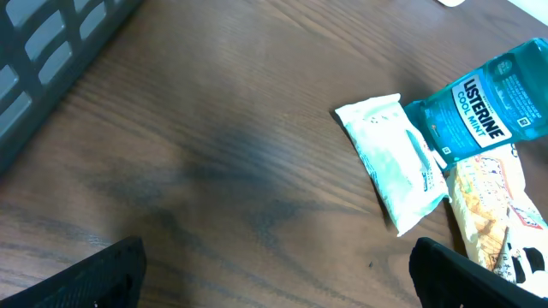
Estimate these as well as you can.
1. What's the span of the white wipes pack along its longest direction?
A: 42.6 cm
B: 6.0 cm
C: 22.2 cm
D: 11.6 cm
D
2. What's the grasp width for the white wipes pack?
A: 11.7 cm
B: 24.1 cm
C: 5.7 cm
C
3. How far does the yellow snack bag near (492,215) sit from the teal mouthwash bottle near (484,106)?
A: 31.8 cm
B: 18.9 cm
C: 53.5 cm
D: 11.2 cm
D
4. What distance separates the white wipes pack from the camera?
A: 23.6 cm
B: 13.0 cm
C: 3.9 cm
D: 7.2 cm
A
